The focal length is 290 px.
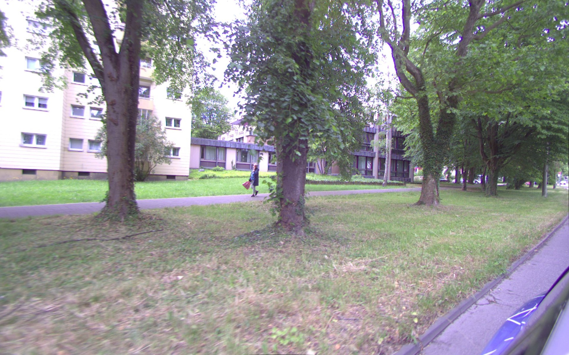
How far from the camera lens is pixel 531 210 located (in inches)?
487

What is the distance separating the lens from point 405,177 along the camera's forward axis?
42.6m

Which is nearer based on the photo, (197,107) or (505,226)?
(505,226)

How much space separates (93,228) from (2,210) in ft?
15.0

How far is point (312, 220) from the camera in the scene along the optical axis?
28.2 ft

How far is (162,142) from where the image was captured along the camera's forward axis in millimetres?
23500

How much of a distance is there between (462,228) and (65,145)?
2691 centimetres

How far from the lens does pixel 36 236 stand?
5669 mm

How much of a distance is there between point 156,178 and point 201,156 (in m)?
12.8

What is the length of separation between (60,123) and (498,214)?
88.8ft

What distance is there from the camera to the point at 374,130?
130 ft

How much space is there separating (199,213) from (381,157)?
3547 centimetres

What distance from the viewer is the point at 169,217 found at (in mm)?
8033

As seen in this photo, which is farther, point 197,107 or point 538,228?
point 197,107

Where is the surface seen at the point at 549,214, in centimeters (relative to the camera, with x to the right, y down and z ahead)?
(1007, 145, 1102)

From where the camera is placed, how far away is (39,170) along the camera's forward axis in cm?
2130

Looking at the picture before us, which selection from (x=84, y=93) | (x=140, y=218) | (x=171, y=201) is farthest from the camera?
(x=171, y=201)

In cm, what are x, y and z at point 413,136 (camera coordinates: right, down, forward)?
(1042, -284, 2306)

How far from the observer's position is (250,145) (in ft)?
15.5

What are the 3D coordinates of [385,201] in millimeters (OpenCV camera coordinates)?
(5236, 1338, 14698)

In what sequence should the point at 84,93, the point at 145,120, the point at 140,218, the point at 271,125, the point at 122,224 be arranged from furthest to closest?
the point at 145,120
the point at 84,93
the point at 140,218
the point at 122,224
the point at 271,125

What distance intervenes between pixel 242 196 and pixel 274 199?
9123mm
